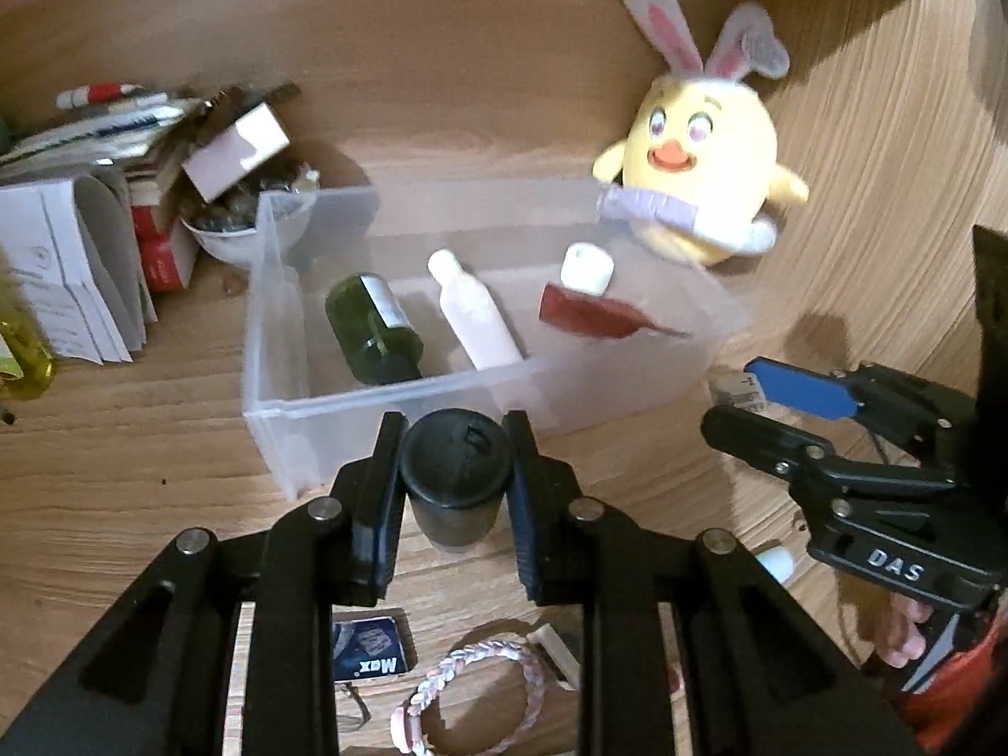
Putting the dark red pouch at pixel (590, 313) and the small blue card at pixel (370, 647) in a lunchbox without changing their sideways order in the image, on which side does the dark red pouch at pixel (590, 313) end up: left or right?

right

If someone meant to list the small blue card at pixel (370, 647) and the dark red pouch at pixel (590, 313) from left to right but mistakenly went right to left, which would they name first, the dark red pouch at pixel (590, 313) or the small blue card at pixel (370, 647)?

the dark red pouch

